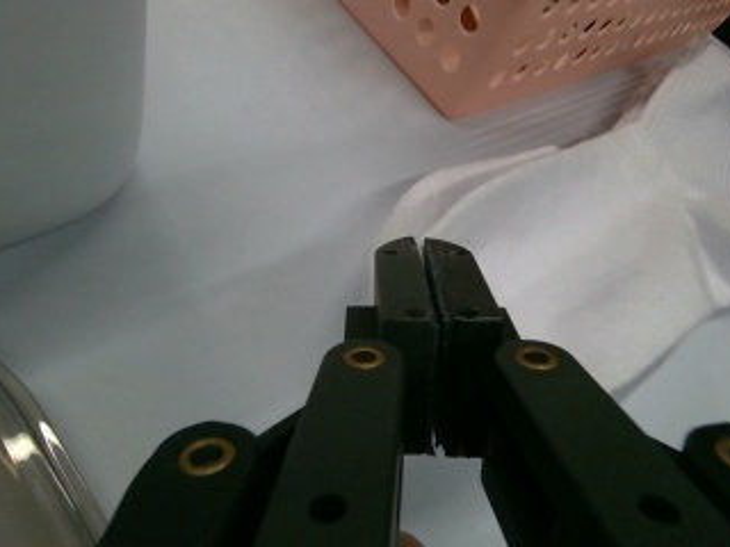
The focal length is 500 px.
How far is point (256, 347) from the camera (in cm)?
12.6
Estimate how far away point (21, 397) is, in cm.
10.1
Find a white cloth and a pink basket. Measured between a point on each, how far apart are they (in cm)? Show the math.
White cloth: at (623, 242), depth ≈ 17.4 cm
Pink basket: at (484, 51), depth ≈ 17.2 cm
Difference in the image plane ≈ 8.3 cm
Depth difference = 17.4 - 17.2 = 0.2 cm
Total distance = √(difference in the image plane² + depth difference²) = √(8.3² + 0.2²) = 8.3 cm
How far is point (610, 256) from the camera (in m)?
0.169
